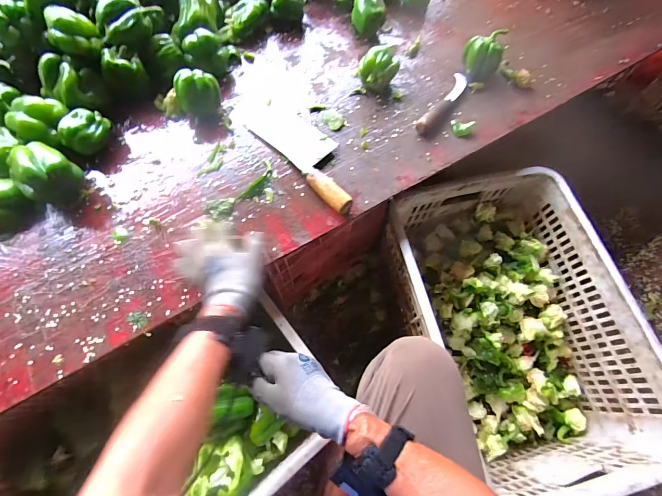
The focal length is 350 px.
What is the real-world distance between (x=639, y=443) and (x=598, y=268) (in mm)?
307

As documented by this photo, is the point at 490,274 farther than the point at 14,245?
Yes

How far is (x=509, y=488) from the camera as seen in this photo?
0.557 meters

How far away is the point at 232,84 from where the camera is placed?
67.4cm

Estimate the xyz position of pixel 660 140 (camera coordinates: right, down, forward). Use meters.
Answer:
(1.010, -0.331, 1.062)

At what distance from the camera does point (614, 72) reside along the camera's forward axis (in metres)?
0.678

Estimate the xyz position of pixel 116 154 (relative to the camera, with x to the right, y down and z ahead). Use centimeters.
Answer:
(-37.5, -16.3, 60.6)

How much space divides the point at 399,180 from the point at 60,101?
1.931 ft

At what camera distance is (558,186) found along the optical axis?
0.663 meters

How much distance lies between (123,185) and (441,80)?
2.029 feet

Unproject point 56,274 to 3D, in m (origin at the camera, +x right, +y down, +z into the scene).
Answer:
(-0.411, 0.040, 0.519)

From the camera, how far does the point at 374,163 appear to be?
0.608 metres

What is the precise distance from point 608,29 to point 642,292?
0.631m

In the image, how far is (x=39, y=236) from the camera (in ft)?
1.776

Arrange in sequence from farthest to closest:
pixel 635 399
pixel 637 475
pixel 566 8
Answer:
1. pixel 566 8
2. pixel 635 399
3. pixel 637 475

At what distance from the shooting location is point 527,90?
0.671m

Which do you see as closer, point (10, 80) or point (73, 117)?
point (73, 117)

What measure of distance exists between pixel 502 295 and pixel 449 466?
0.420 meters

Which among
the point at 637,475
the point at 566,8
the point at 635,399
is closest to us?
the point at 637,475

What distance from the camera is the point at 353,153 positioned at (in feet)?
2.001

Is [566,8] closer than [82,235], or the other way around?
[82,235]

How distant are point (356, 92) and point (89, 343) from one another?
0.606m

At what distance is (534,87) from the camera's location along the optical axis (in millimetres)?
679
